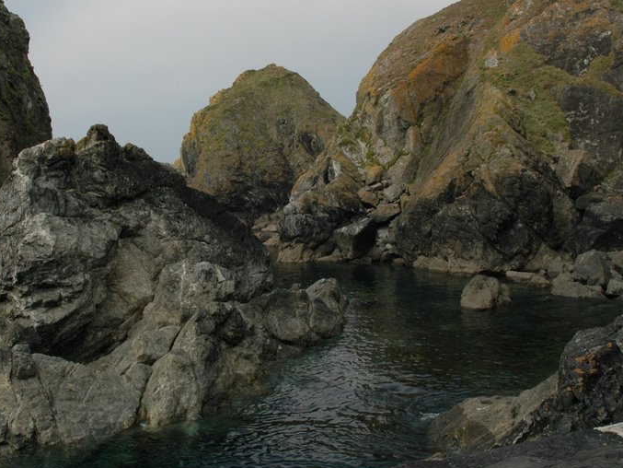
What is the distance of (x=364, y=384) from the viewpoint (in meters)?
31.8

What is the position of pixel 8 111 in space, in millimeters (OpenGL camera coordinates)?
(-27576, 11095, -54060)

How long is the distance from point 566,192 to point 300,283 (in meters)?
33.0

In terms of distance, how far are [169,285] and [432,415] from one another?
16396 mm

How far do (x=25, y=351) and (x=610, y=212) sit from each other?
189 feet

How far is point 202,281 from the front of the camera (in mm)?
34664

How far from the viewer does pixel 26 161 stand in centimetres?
3477

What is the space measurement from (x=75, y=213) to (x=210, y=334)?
10895 mm

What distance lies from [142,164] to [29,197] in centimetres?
852

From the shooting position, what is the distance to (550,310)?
4752cm

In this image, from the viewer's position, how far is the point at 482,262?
229 ft

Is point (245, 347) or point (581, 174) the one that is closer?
point (245, 347)

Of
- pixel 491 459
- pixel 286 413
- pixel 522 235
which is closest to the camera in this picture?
pixel 491 459

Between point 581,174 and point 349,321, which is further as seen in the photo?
point 581,174

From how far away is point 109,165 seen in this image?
3730 centimetres

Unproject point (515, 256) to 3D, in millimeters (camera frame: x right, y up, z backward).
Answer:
(22740, -2522, -68922)

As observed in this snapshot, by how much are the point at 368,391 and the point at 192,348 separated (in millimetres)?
9070

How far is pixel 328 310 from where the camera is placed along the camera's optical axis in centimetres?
4405

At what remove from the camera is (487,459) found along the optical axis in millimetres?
14067

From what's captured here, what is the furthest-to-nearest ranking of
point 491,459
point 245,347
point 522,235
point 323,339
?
point 522,235
point 323,339
point 245,347
point 491,459

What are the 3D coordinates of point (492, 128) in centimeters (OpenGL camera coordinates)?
(2270, 1324, -7739)

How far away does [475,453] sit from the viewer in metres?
14.8
